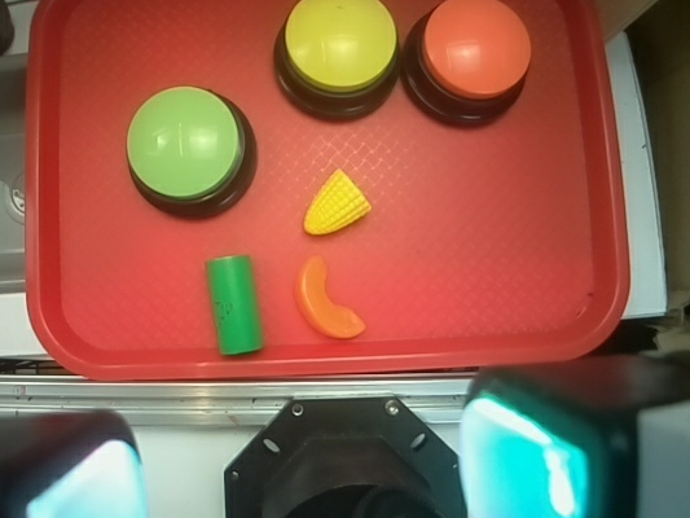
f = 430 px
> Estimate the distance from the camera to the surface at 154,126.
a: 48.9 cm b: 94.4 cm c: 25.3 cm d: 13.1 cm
c
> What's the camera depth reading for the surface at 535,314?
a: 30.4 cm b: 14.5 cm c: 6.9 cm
a
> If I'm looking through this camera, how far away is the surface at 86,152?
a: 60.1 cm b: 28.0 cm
b
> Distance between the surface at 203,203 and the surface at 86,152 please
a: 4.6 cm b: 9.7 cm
b
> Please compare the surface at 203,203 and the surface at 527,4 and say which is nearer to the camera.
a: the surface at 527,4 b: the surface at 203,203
b
